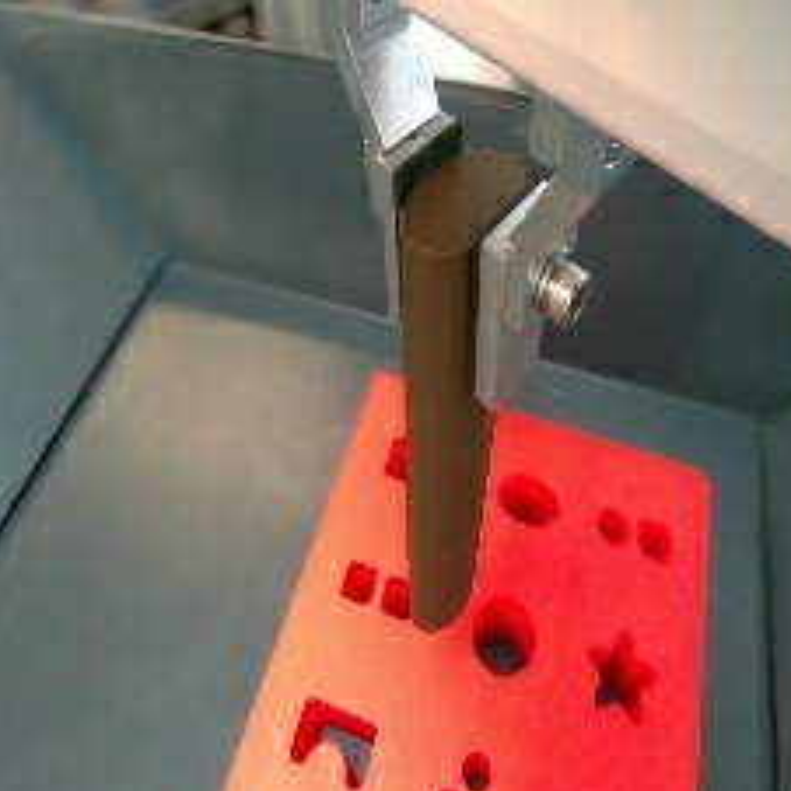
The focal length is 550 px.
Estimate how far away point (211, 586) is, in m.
0.379
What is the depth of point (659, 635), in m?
0.308
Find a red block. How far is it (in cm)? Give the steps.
Pixel: (544, 743)
Edge pixels: (292, 609), (698, 729)
Size in pixels = sqrt((698 - 292)^2 + (729 - 609)^2) = 423 px
Physical size: about 22.8 cm
Distance from the camera = focal length * physical size / size in pixels = 550 * 22.8 / 423 = 29.6 cm
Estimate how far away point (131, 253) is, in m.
0.491
